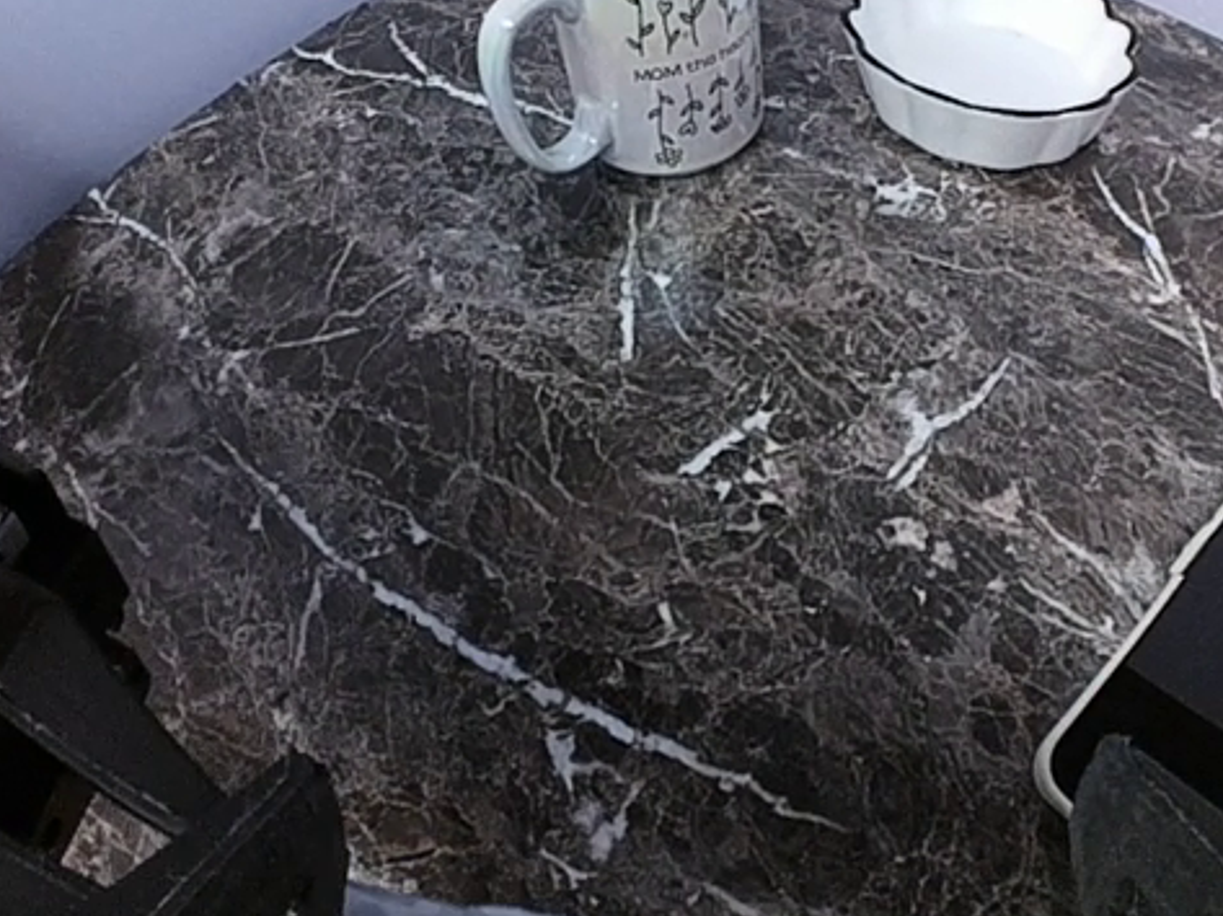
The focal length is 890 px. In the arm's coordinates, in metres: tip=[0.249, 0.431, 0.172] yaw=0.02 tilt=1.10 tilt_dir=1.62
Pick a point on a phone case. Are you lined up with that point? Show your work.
Phone case: pixel (1051, 793)
Spot straight below the gripper: (752, 894)
Gap right in the image ≈ 0.086 m
Gap up in the image ≈ 0.021 m
Image right, in the arm's axes = (cos(yaw), sin(yaw)) = (cos(0.02), sin(0.02)) = (1.000, 0.020)
Image up, in the arm's axes = (-sin(yaw), cos(yaw)) = (-0.020, 1.000)
Move = gap right · image right + gap up · image up = 0.086 · (1.000, 0.020) + 0.021 · (-0.020, 1.000) = (0.086, 0.023) m
Target = tip + move = (0.249, 0.431) + (0.086, 0.023) = (0.335, 0.454) m
Length of the move = √(0.086² + 0.023²) = 0.089 m
Lined up (within 0.02 m)? 0.089 ≥ 0.02, so no
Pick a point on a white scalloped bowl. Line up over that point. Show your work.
White scalloped bowl: pixel (999, 65)
Spot straight below the gripper: (752, 894)
Gap right in the image ≈ 0.136 m
Gap up in the image ≈ 0.352 m
Image right, in the arm's axes = (cos(yaw), sin(yaw)) = (cos(0.02), sin(0.02)) = (1.000, 0.020)
Image up, in the arm's axes = (-sin(yaw), cos(yaw)) = (-0.020, 1.000)
Move = gap right · image right + gap up · image up = 0.136 · (1.000, 0.020) + 0.352 · (-0.020, 1.000) = (0.129, 0.355) m
Target = tip + move = (0.249, 0.431) + (0.129, 0.355) = (0.378, 0.786) m
Length of the move = √(0.129² + 0.355²) = 0.378 m
Lined up before the move (within 0.02 m)? 0.378 ≥ 0.02, so no
